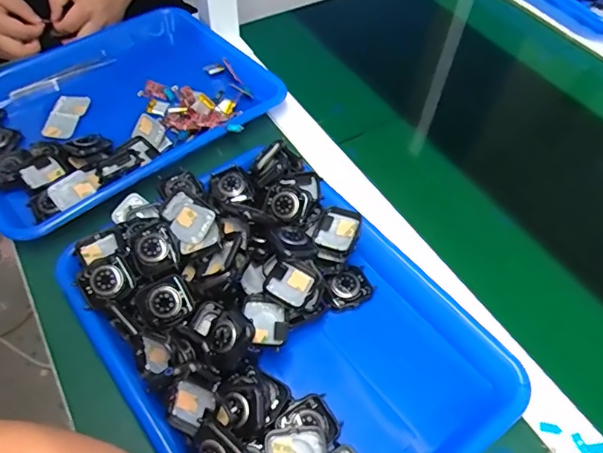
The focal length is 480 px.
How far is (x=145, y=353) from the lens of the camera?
35.5cm

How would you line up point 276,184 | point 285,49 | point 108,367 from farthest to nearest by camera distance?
point 285,49, point 276,184, point 108,367

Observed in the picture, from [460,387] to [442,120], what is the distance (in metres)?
1.58

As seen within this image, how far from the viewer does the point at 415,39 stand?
85.8 centimetres

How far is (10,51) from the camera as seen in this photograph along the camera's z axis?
0.75 m

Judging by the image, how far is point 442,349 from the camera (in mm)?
384

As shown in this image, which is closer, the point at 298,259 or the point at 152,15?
the point at 298,259

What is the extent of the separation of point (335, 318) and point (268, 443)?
0.12 m

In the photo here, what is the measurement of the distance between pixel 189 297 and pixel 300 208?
125mm

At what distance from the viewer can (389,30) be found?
83.2 centimetres

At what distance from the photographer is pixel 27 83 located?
56.4 centimetres

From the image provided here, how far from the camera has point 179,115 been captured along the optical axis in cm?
53.2

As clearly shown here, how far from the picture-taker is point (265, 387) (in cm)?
35.3

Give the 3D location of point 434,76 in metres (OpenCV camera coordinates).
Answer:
(0.243, -0.272, 0.908)

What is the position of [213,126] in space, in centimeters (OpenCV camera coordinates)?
(-9.2, -10.4, 50.5)

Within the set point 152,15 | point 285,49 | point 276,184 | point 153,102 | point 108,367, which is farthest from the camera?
point 285,49

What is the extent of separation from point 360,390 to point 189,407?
0.14 metres

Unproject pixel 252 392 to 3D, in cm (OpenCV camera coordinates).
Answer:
(-3.5, 11.9, 33.6)

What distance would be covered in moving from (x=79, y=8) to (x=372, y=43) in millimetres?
460

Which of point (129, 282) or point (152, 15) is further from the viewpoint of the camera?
point (152, 15)

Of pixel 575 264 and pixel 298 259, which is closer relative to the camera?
pixel 298 259

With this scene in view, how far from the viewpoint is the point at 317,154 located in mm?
591

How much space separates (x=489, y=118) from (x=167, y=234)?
165.7 cm
